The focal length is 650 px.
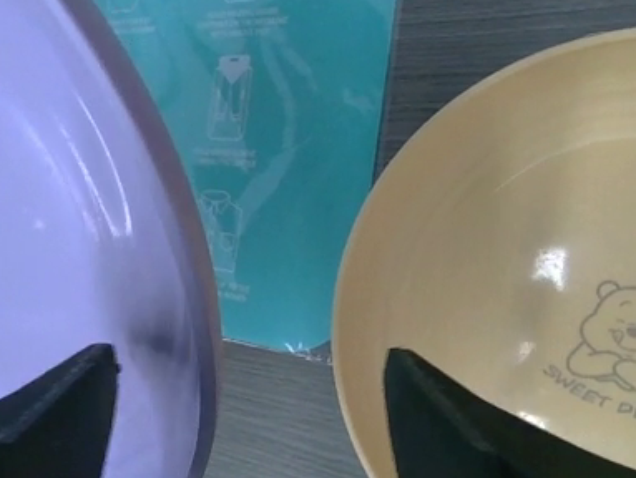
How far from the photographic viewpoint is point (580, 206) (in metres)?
0.239

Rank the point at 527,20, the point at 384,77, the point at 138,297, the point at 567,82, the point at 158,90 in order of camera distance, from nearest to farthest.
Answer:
the point at 138,297
the point at 567,82
the point at 527,20
the point at 384,77
the point at 158,90

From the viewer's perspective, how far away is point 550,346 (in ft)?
0.797

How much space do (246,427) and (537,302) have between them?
162 millimetres

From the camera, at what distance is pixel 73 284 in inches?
5.76

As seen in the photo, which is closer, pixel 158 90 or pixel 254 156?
pixel 254 156

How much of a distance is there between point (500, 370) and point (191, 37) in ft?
0.772

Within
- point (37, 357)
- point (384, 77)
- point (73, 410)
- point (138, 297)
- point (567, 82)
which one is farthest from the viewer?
point (384, 77)

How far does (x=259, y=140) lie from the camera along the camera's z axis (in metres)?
0.333

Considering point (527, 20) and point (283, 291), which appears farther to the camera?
point (283, 291)

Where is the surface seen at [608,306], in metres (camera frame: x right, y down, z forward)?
(0.101, 0.024, 0.236)

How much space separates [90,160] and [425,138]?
14.1cm

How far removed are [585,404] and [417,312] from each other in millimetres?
67

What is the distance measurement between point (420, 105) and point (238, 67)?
101 millimetres

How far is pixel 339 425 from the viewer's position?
1.008ft

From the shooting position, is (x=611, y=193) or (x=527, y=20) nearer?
(x=611, y=193)

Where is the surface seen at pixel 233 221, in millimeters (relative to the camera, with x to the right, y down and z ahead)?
(-44, -9, 337)

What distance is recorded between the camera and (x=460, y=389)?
114mm

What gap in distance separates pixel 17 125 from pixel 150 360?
0.057 metres

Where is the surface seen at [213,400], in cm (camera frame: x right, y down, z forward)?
(-2.1, 3.2, 12.5)

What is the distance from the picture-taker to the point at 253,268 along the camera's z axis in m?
0.331

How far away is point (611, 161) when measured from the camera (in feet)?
0.769

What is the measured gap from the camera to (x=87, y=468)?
0.118 metres
